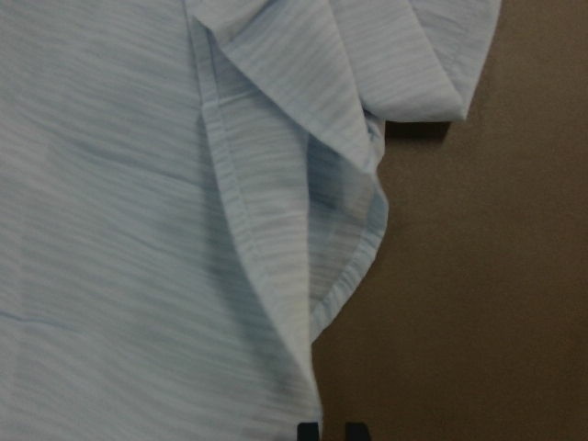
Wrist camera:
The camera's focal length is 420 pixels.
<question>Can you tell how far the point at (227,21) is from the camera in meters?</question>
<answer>0.187</answer>
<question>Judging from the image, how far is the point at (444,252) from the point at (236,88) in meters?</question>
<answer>0.115</answer>
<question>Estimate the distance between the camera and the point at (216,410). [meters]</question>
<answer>0.166</answer>
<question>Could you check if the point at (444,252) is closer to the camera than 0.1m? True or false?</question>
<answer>false</answer>
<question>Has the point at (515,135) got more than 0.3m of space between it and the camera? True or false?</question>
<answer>false</answer>
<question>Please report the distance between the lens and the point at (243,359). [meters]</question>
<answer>0.170</answer>
